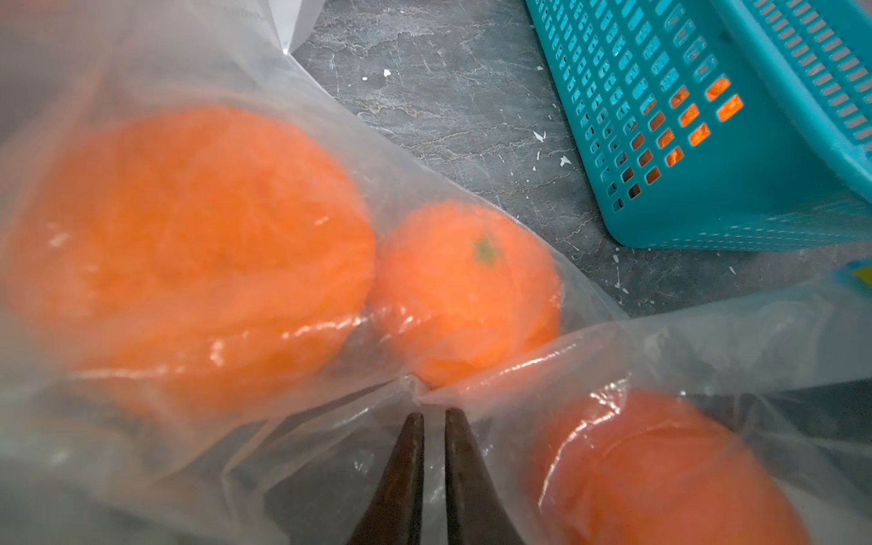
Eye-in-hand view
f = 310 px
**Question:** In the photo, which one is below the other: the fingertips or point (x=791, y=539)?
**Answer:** Point (x=791, y=539)

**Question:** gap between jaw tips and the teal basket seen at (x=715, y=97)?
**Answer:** Roughly 166 mm

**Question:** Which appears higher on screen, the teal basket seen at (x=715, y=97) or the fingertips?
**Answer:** The teal basket seen at (x=715, y=97)

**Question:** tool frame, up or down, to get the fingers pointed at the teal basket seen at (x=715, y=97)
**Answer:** Up

